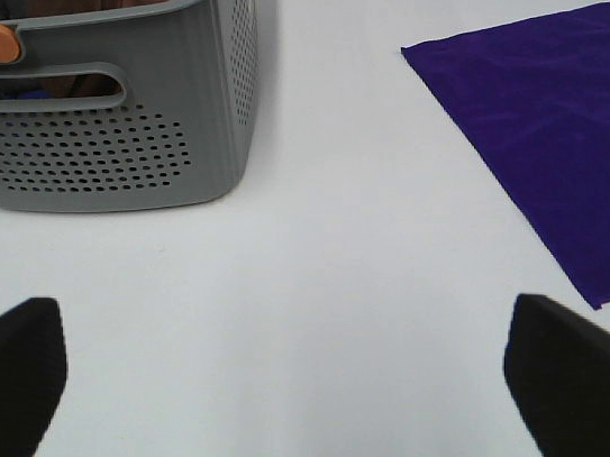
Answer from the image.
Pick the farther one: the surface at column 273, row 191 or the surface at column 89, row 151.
The surface at column 273, row 191.
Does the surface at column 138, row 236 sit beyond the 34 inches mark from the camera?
No.
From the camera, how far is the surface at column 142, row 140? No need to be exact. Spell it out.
Fifteen inches.
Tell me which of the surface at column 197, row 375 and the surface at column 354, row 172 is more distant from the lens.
The surface at column 354, row 172.
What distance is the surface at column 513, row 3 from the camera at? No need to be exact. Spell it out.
Twenty-five inches.
